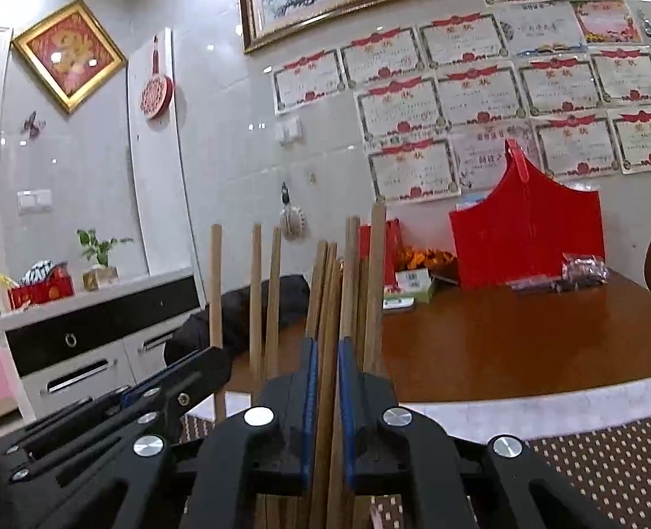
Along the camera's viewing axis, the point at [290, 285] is 101.5 centimetres out.
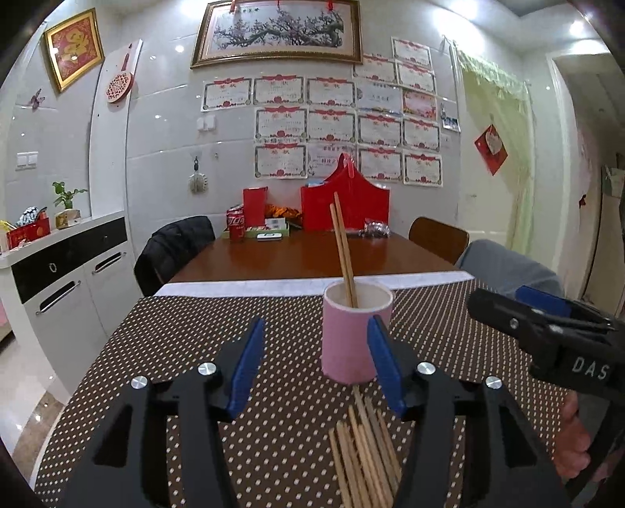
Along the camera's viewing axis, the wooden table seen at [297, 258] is 72.1 centimetres out.
